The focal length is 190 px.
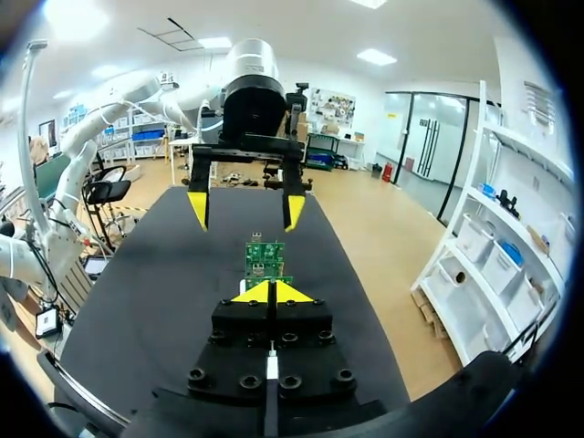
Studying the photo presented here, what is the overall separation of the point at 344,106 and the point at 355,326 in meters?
4.617

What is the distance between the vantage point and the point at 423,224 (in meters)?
2.338

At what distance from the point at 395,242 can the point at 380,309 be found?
1.006 meters

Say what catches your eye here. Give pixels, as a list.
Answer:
- boards [265, 260]

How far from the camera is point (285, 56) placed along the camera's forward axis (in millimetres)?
3154

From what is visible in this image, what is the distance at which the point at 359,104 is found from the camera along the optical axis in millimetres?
3786

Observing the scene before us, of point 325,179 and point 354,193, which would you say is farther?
point 325,179

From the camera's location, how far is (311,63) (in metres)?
3.274

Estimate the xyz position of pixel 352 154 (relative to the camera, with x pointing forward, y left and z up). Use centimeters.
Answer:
(434.3, -175.7, 144.5)

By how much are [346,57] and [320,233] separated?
4.701 meters

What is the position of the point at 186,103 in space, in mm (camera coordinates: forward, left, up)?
(278, 171, 200)

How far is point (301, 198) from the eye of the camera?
0.215 meters

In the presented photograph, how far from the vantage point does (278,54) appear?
3113 millimetres

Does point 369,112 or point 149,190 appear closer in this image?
point 149,190

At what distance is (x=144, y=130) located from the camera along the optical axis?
11.449 feet

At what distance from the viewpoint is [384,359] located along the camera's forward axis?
24.6cm

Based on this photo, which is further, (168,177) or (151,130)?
(151,130)

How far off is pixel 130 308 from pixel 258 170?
3.256 metres
